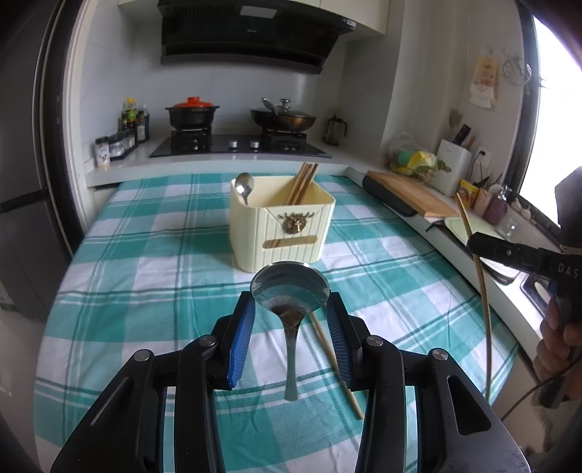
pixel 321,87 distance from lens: 1.141 m
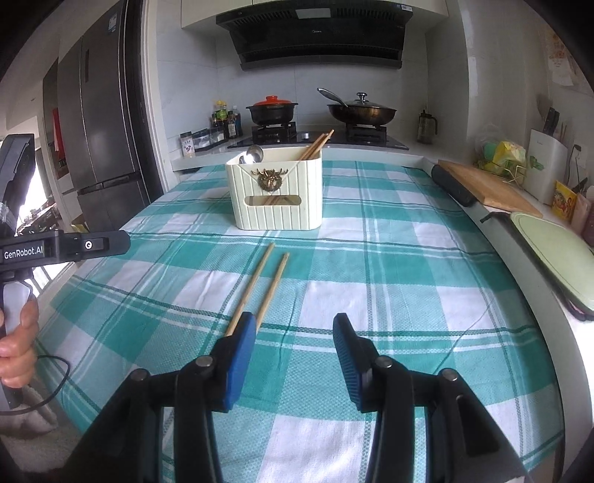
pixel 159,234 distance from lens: 0.429 m
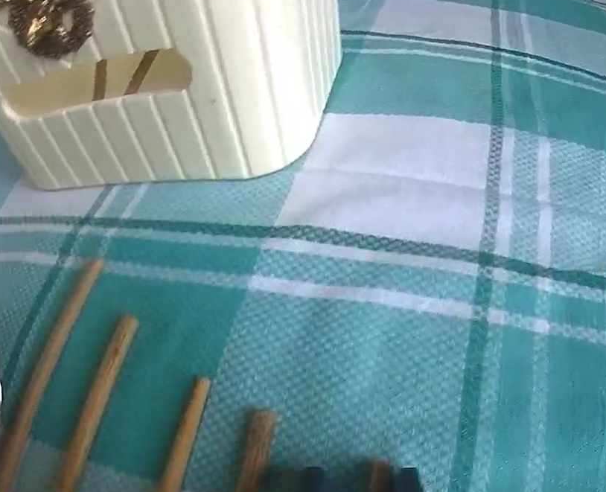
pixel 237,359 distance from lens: 0.141 m
